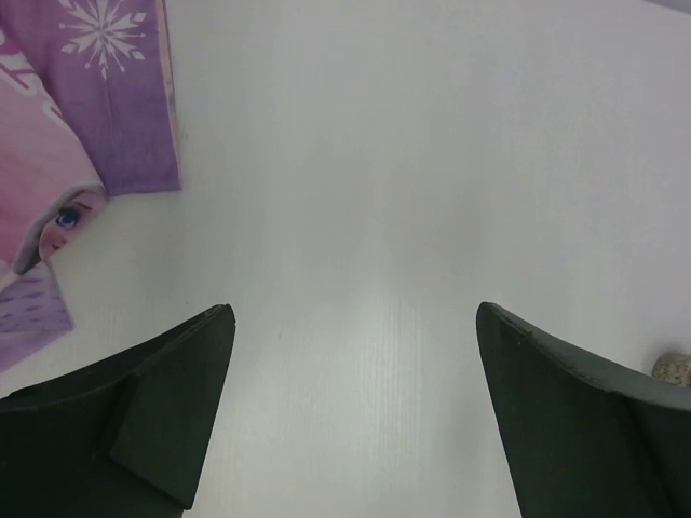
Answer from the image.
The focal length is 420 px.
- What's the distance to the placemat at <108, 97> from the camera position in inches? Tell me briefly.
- The z-distance from the camera to the placemat at <108, 97> is 13.8 inches.
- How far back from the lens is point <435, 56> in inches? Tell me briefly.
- Looking through the camera, point <435, 56> is about 17.3 inches away.
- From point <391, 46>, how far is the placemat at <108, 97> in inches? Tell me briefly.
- The actual distance between point <391, 46> and the placemat at <108, 97> is close to 10.6 inches.
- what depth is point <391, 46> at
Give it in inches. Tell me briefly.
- Point <391, 46> sits 16.8 inches from the camera.
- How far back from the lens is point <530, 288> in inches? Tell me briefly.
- From the viewpoint of this photo, point <530, 288> is 17.8 inches away.
